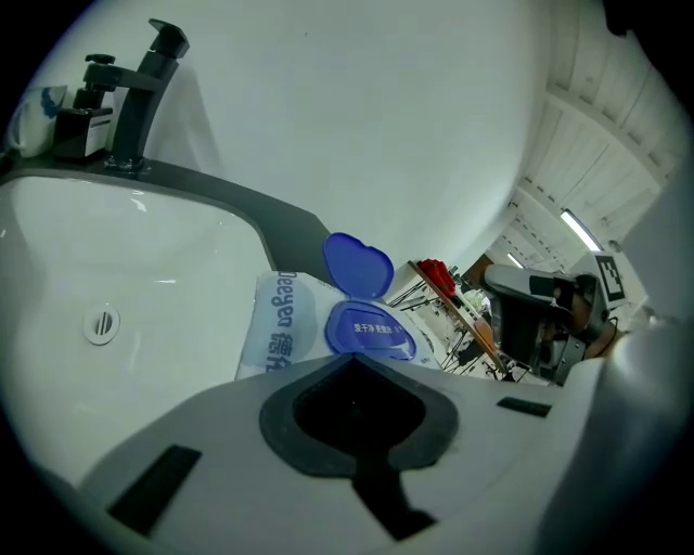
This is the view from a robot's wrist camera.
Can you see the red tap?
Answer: No.
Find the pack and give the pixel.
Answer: column 275, row 324
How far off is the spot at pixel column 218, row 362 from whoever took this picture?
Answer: About 8.3 centimetres.
